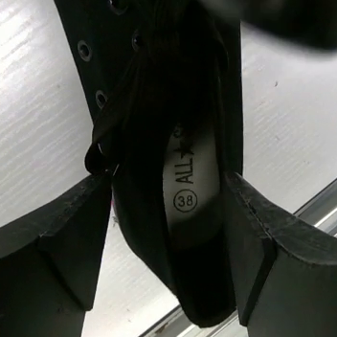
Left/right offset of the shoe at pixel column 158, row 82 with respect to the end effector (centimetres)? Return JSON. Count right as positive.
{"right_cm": -0.2}
